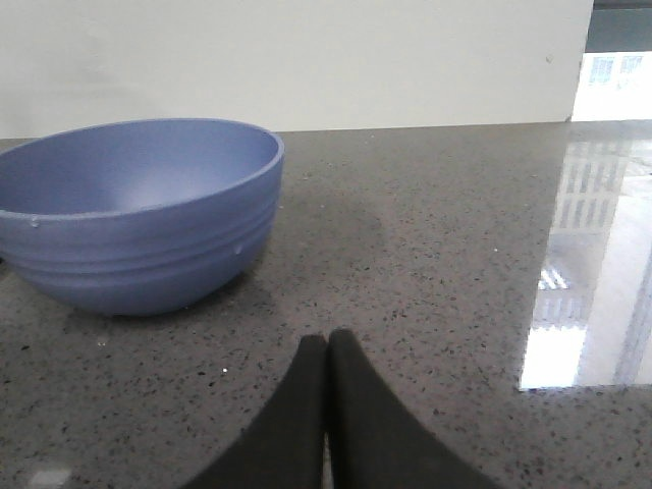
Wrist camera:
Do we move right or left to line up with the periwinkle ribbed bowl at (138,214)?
left
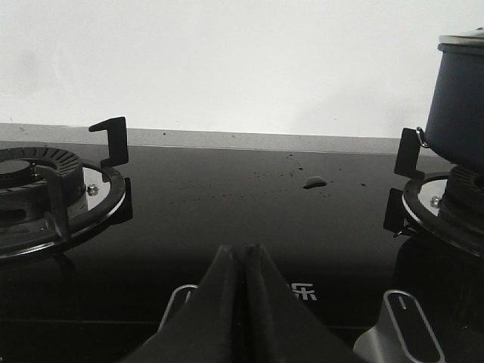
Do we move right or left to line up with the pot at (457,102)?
right
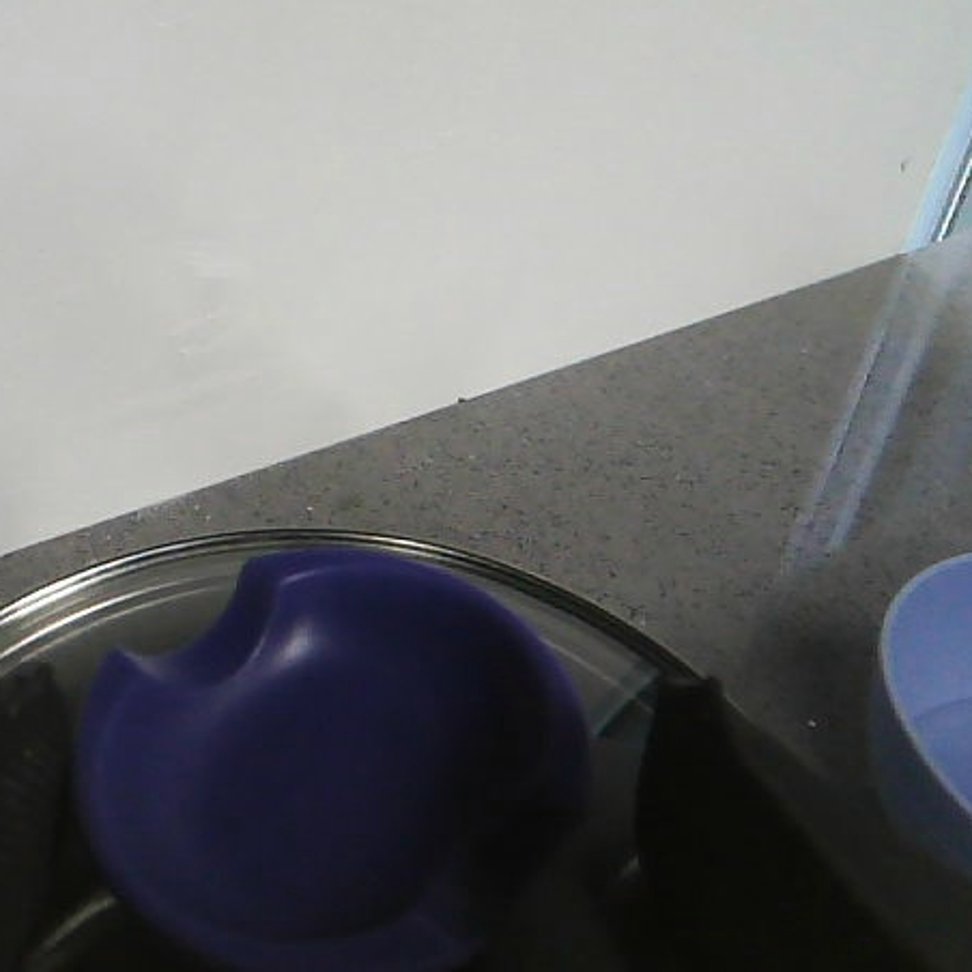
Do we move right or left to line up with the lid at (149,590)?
left
